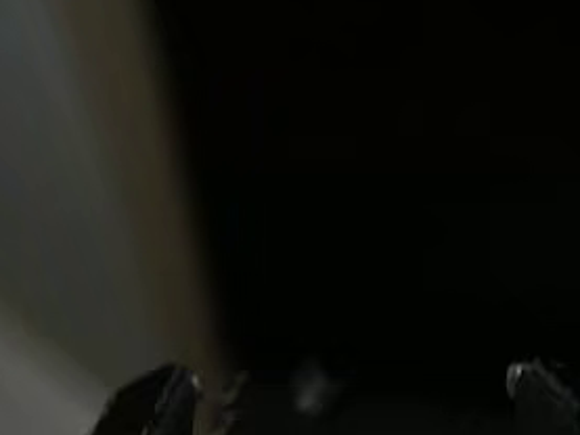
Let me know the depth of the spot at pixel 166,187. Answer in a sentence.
That's 82.8 cm.
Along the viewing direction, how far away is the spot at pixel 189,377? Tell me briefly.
Around 10.9 cm.
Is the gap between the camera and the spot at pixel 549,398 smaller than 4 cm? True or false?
False
